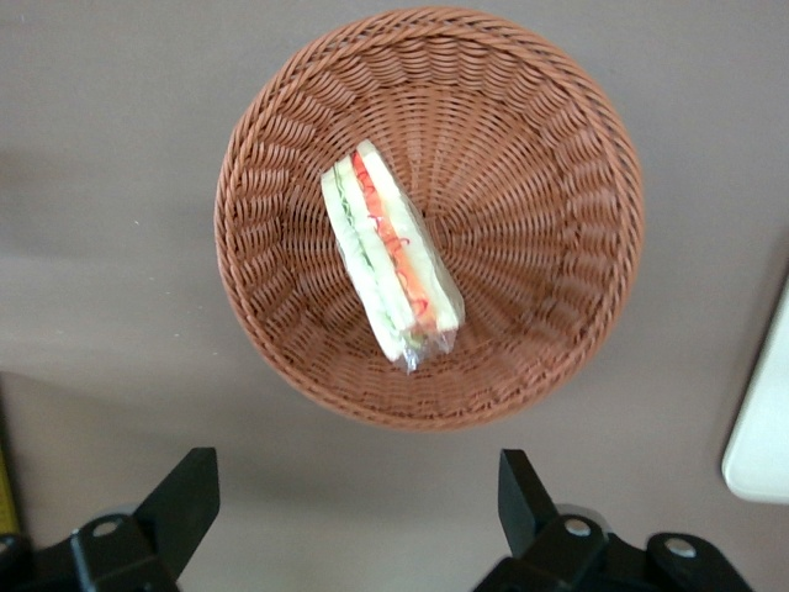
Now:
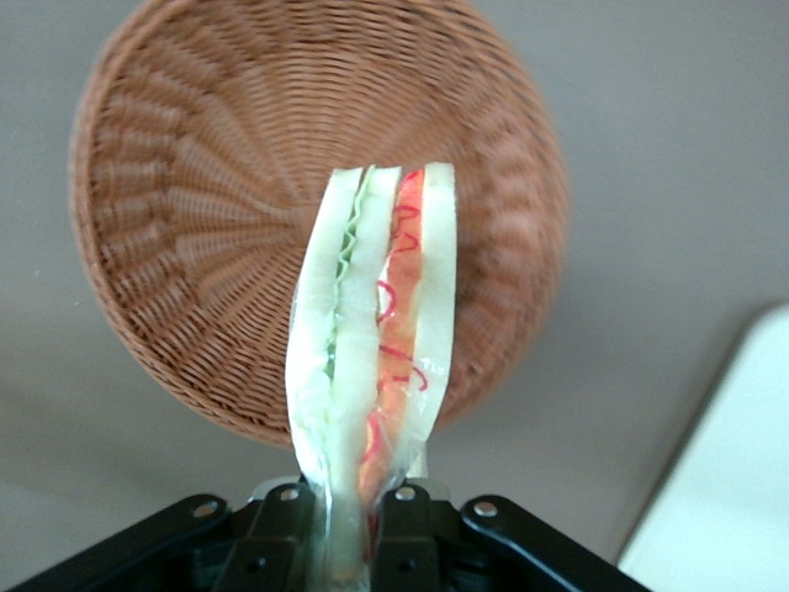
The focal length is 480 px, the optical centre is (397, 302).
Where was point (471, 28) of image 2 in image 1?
[542, 52]
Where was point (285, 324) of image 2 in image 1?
hidden
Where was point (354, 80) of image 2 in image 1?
[431, 110]
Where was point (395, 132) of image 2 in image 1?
[474, 146]
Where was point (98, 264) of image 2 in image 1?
[251, 316]
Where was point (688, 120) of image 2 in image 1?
[722, 78]
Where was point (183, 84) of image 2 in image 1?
[289, 147]
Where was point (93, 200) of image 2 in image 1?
[237, 263]
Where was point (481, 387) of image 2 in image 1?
[594, 344]
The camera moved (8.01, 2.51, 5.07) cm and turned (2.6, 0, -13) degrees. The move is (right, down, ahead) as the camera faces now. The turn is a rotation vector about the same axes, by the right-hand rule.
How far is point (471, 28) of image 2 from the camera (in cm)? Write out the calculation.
Match in image 1: (542, 52)
Lens distortion: small
Without the rotation = (542, 52) rotated by (-2.6, 0, 13) degrees = (588, 117)
Parallax in x = 588 - 471 = 117 px
Pixels from centre = 588 - 397 = 191 px
Depth = (focal length × move right - pixels from centre × move ahead) / parallax = (480 × 8.01 - 191 × 5.07) / 117 = (3844.8 - 968.37) / 117 = 2876.43 / 117 = 24.6 cm
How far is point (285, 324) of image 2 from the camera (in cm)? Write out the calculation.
Match in image 1: hidden, so can't triangulate
Depth by eye ≈ 34.4 cm
